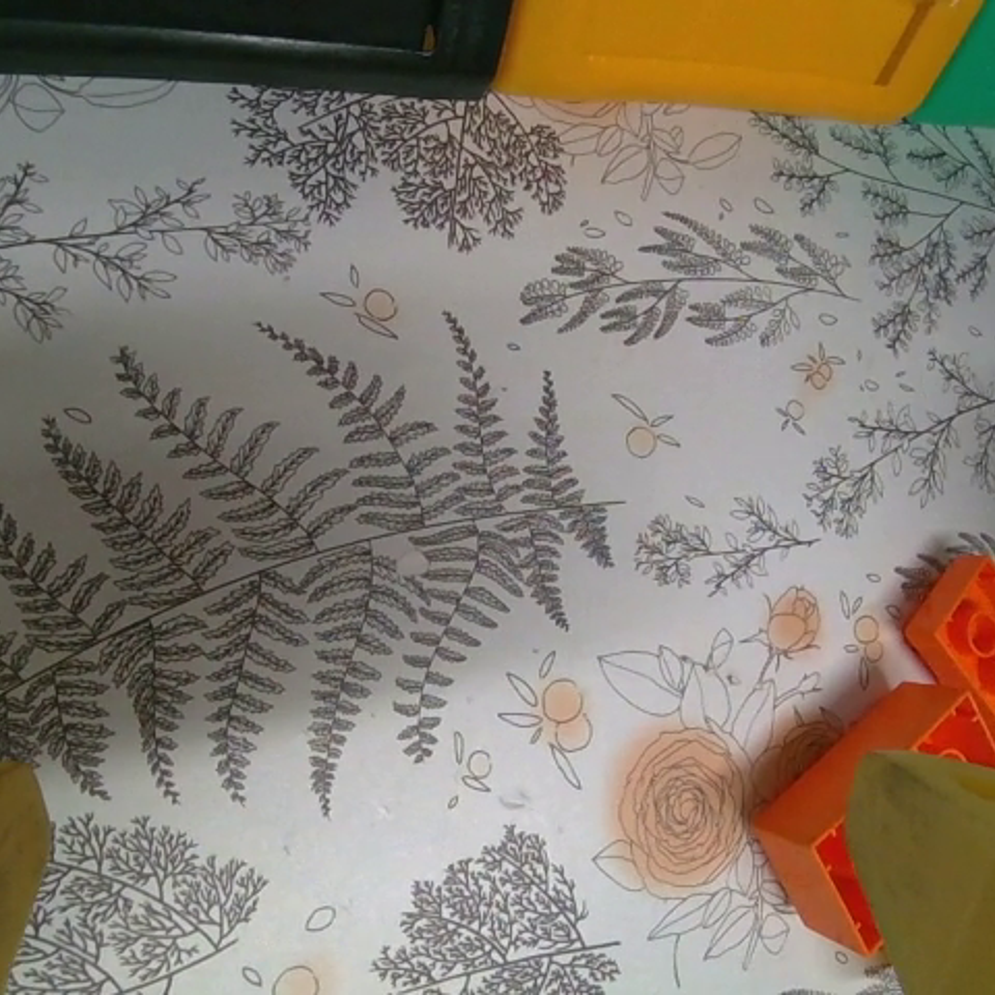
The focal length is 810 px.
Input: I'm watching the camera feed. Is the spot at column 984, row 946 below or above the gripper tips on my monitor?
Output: below
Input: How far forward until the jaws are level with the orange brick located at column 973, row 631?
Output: 12.0 cm
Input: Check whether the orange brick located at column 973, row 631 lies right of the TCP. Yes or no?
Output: yes
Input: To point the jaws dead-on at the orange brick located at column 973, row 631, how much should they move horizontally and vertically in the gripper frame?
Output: right 15.3 cm, down 6.2 cm
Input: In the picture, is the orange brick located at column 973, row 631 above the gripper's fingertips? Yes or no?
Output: yes
